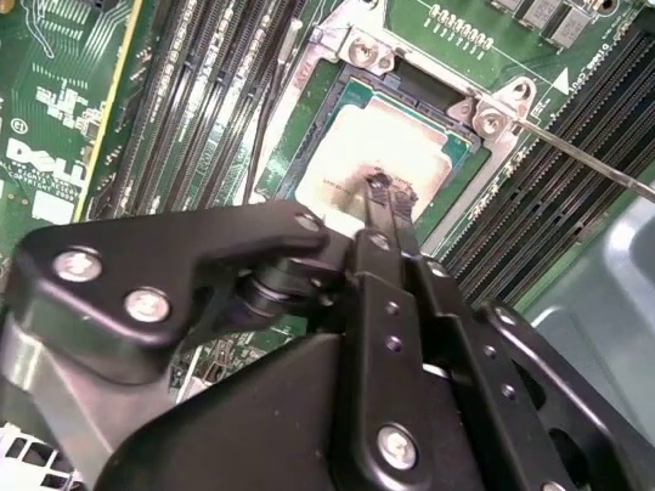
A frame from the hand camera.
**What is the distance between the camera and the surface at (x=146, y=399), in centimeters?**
7.0cm

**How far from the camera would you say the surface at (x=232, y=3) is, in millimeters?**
136mm

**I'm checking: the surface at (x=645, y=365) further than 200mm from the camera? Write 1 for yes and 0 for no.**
0

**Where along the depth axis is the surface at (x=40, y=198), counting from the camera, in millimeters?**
175mm

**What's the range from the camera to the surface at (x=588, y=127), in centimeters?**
15.5cm

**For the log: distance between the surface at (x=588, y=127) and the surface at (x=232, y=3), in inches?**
4.7in

